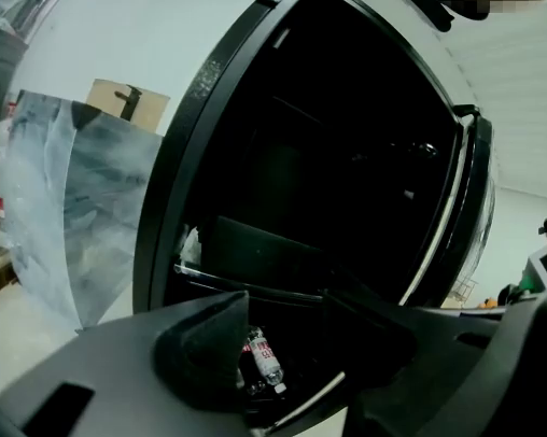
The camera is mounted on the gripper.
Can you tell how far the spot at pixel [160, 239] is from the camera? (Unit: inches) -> 4.7 inches
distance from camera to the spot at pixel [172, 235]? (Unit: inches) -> 4.7 inches
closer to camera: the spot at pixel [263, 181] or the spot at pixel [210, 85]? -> the spot at pixel [210, 85]
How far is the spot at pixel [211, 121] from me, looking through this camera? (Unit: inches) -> 4.1 inches
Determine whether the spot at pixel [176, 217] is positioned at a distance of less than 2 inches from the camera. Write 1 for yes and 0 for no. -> 0
